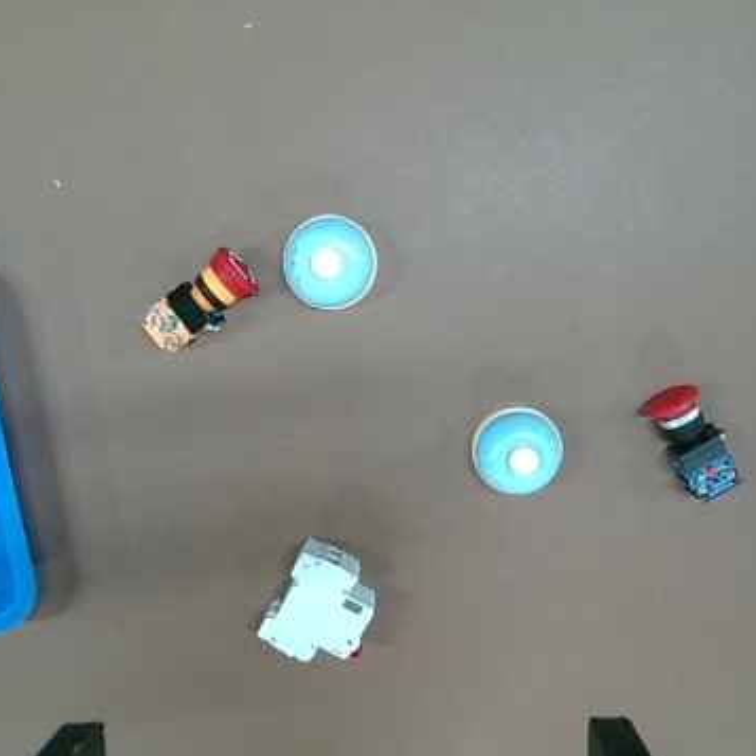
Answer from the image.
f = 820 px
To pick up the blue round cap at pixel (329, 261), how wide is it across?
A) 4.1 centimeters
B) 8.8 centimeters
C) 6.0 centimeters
C
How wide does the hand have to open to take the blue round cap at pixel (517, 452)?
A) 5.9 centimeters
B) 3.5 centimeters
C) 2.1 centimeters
A
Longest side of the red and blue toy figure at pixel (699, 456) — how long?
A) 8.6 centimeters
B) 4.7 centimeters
A
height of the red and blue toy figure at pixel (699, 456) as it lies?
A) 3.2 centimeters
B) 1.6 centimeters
A
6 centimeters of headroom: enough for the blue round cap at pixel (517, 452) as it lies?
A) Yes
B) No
A
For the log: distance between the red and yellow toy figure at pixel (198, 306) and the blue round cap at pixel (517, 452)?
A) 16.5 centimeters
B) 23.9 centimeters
B
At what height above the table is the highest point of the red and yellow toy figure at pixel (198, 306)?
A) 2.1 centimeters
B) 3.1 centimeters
B
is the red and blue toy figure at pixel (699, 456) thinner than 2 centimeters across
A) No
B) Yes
A
